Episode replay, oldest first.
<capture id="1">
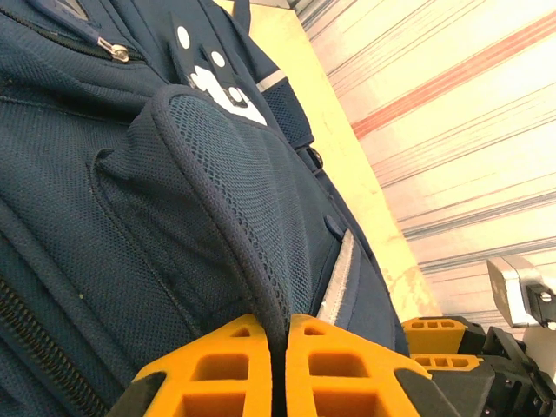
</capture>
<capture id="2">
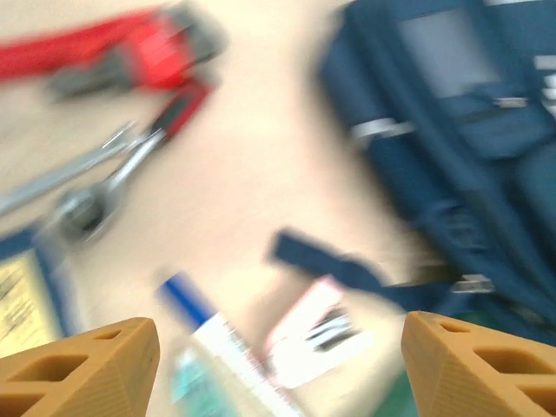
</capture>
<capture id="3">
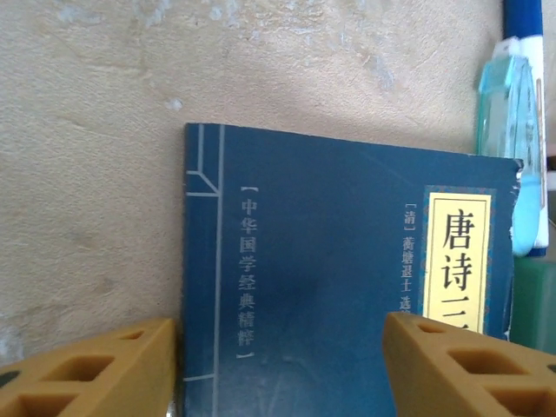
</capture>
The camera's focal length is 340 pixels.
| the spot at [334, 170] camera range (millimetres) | 101 |
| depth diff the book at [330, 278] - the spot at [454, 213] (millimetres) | -20 |
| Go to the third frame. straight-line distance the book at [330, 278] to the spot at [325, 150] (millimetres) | 38 |
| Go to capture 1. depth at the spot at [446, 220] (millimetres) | 599 |
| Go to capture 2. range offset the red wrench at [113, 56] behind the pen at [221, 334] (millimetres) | 33 |
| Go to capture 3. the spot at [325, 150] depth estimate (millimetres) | 100 |
